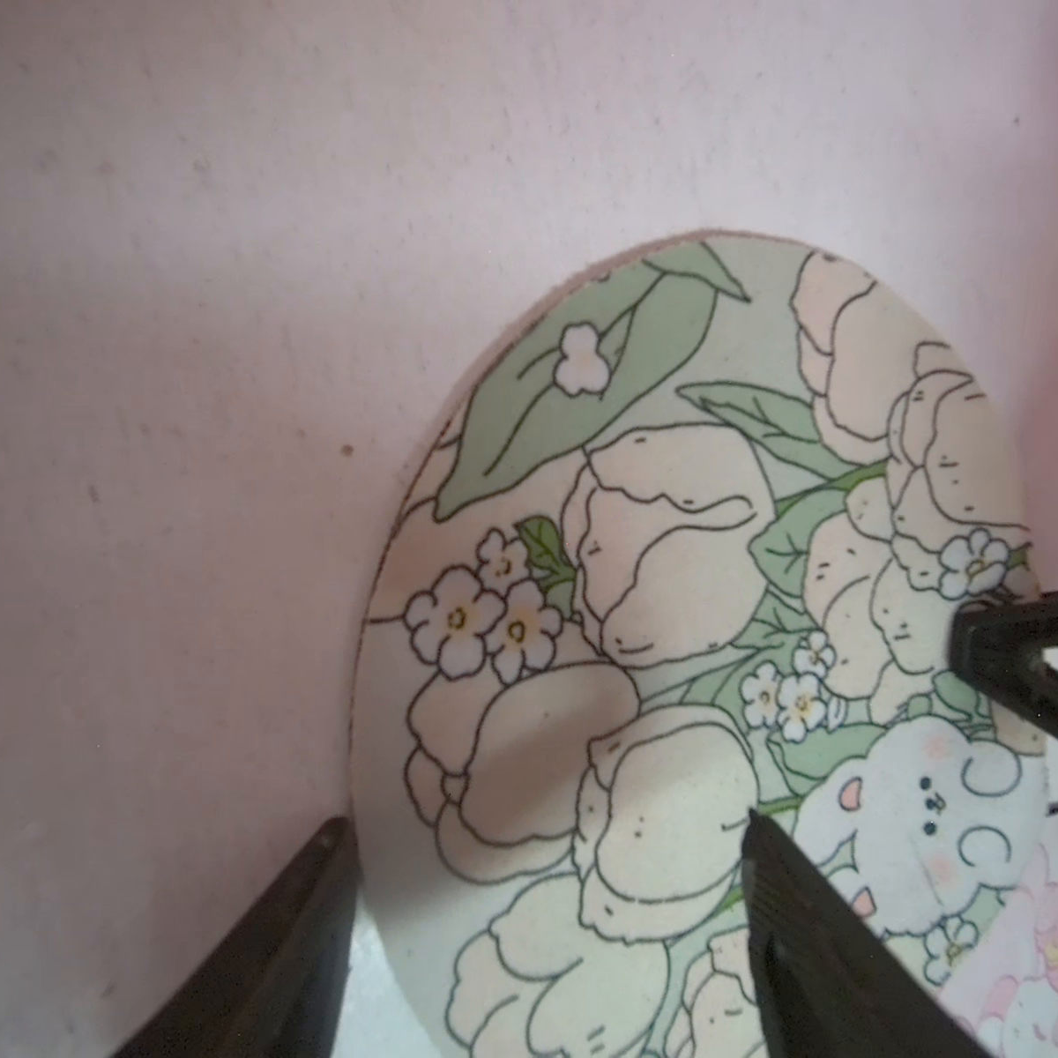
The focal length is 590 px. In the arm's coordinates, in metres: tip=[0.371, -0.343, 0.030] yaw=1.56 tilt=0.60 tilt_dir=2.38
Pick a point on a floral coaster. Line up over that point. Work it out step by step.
Floral coaster: pixel (713, 509)
Going straight down, the gripper lands at: (513, 821)
Offset right in the image ≈ 0.040 m
Offset up in the image ≈ 0.051 m
Image right, in the arm's axes = (cos(yaw), sin(yaw)) = (cos(1.56), sin(1.56)) = (0.011, 1.000)
Image up, in the arm's axes = (-sin(yaw), cos(yaw)) = (-1.000, 0.011)
Move = offset right × image right + offset up × image up = 0.040 × (0.011, 1.000) + 0.051 × (-1.000, 0.011) = (-0.051, 0.041) m
New position = tip + move = (0.371, -0.343) + (-0.051, 0.041) = (0.320, -0.302) m
Length of the move = √((-0.051)² + 0.041²) = 0.065 m
Lined up already (within 0.02 m)? 0.065 ≥ 0.02, so no
